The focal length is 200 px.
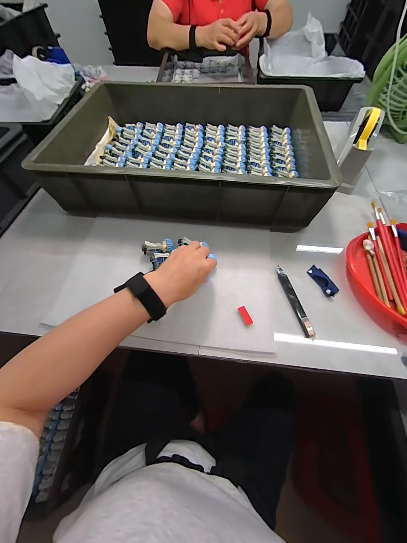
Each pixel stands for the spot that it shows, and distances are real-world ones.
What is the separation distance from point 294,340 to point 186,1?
1.235 m

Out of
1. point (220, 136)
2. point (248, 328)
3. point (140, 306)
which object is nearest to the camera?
point (140, 306)

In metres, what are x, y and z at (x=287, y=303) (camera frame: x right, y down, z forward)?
(0.151, 0.057, 0.367)

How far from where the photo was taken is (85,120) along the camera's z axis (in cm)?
52.8

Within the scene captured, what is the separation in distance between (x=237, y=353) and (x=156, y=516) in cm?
20.3

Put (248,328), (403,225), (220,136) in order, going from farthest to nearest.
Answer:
1. (220,136)
2. (403,225)
3. (248,328)

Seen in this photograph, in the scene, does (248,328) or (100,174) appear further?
(100,174)

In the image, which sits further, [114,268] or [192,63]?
[192,63]

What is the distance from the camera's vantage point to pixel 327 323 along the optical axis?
36.1 cm

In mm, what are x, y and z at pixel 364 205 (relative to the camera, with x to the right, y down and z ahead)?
(391, -160, 493)

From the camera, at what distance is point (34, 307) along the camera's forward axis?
38.0 centimetres

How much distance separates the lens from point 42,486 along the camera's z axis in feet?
2.183

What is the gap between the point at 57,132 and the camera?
0.453 meters

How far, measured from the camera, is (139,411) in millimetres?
628

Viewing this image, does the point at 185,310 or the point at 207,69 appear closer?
the point at 185,310

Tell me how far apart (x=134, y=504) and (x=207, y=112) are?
84.1 centimetres

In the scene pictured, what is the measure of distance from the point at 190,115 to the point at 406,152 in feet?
2.151

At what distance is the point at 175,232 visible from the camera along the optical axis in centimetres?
46.4

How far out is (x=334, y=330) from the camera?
14.10 inches

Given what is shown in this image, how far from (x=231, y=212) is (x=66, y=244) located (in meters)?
0.377

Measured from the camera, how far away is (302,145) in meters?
0.546

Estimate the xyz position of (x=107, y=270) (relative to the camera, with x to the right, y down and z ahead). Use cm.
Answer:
(-19.6, -0.1, 41.9)

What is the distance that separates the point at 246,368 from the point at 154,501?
526mm
